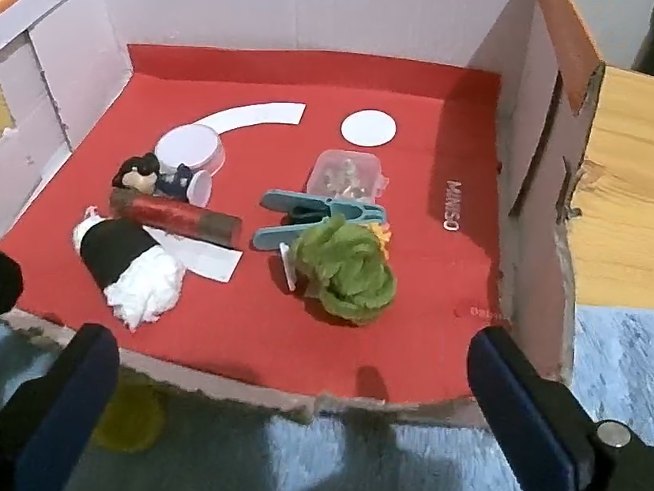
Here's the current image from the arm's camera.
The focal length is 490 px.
**Which horizontal direction in the frame leads the green fuzzy ball @ x=340, y=255 to the black-and-white roll @ x=137, y=277? Format: JSON**
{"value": "left"}

**quick one: does the red tube @ x=159, y=213 move right or left to get to the cardboard box @ x=427, y=28? Format: JSON**
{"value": "right"}

**To land on the cardboard box @ x=427, y=28, should the black-and-white roll @ x=137, y=277 move up or down on screen? Format: JSON**
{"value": "up"}

**Which way does the red tube @ x=159, y=213 have to go in the picture to reach the cardboard box @ x=427, y=28? Up or down? Format: JSON**
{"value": "up"}

**If someone dragged the green fuzzy ball @ x=340, y=255 to the cardboard box @ x=427, y=28, would that drag bring the object closer to the camera or farther from it? Format: JSON**
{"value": "farther"}

**If the cardboard box @ x=427, y=28 were slid to the green fuzzy ball @ x=340, y=255, which way would it move in the image, down or up? Format: JSON**
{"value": "down"}

